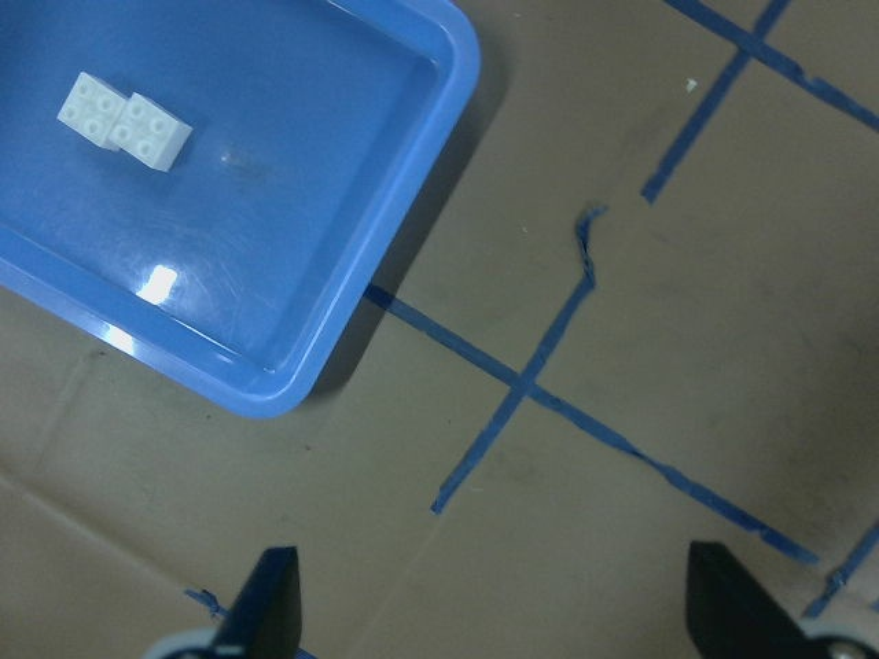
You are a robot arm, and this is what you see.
Operator: I want to touch the white block near (92, 106). How should I move, in my own frame (cm)? Answer in a sentence.
Robot: Head 21.9 centimeters left, 17.0 centimeters up and 23.1 centimeters forward.
